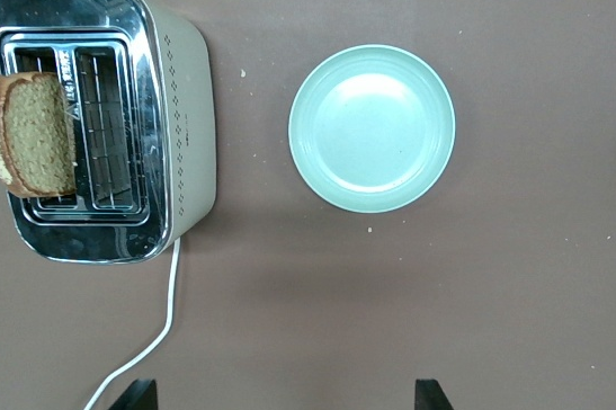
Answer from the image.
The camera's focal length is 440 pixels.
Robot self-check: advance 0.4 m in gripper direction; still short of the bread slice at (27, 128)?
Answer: No.
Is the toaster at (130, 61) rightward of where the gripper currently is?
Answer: No.
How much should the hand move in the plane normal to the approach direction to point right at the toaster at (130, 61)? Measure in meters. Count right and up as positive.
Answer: -0.144, 0.179
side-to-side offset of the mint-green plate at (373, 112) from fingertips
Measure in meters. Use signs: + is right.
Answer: 0.080
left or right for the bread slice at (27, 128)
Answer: left
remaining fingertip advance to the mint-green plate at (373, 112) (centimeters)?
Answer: 38.3
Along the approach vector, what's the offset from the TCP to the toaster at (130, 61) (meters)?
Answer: 0.211
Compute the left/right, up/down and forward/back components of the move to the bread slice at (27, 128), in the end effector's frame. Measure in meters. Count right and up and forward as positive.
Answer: -0.226, 0.122, 0.201
